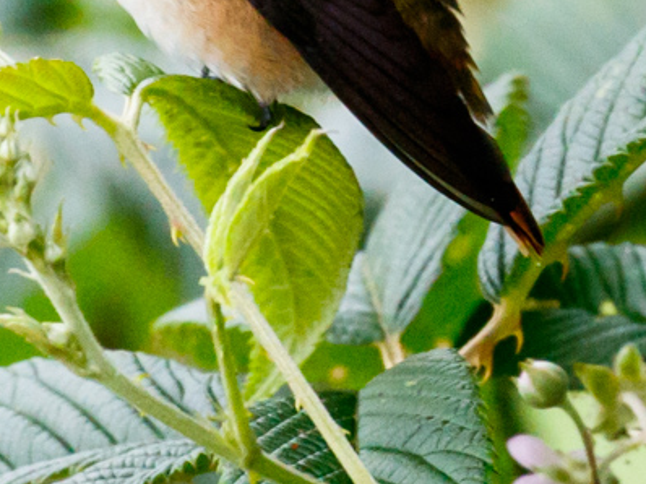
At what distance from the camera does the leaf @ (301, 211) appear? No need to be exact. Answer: 190 mm
